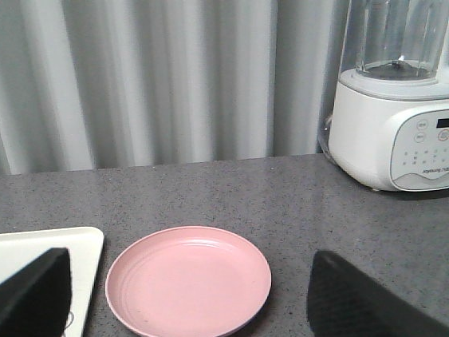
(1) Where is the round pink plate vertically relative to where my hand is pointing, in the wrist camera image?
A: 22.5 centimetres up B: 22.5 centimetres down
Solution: B
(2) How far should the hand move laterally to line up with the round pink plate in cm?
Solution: 0.6 centimetres left
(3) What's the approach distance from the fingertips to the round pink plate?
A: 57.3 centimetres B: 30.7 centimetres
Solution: B
